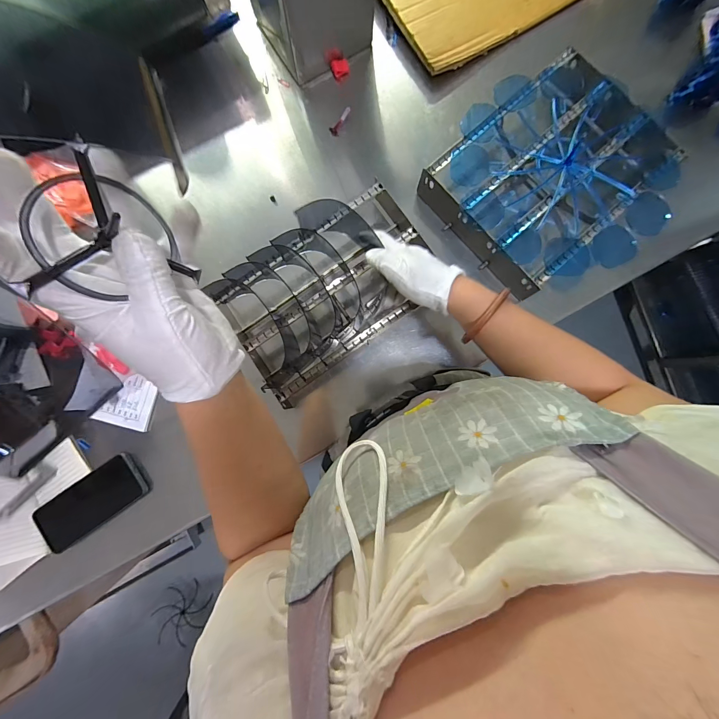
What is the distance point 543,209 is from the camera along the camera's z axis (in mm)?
486

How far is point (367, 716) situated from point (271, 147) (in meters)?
0.71

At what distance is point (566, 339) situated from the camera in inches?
13.99

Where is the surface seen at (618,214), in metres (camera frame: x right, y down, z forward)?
(0.378, -0.211, 0.482)

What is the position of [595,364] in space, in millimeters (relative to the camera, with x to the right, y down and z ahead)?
(246, 5, 344)

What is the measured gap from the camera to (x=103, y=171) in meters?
0.20

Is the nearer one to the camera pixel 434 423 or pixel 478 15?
pixel 434 423

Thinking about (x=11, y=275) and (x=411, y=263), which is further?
(x=411, y=263)

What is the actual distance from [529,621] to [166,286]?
273 millimetres

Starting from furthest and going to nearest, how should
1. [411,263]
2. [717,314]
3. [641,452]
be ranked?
[717,314], [411,263], [641,452]

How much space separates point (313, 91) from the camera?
1.922ft

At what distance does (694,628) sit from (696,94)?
31.62 inches

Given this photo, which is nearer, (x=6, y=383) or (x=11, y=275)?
(x=11, y=275)

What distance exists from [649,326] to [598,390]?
1257 millimetres

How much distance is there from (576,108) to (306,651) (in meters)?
0.73

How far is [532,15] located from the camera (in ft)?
1.89

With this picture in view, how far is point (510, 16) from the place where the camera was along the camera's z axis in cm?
57.8

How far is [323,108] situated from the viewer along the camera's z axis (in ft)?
1.92

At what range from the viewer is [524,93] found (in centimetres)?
50.9

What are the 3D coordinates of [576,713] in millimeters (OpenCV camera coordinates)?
(93, 152, 142)

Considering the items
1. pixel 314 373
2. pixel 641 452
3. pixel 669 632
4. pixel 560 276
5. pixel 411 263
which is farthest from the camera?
pixel 560 276

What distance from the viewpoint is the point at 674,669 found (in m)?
0.14

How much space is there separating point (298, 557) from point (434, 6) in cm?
83.6
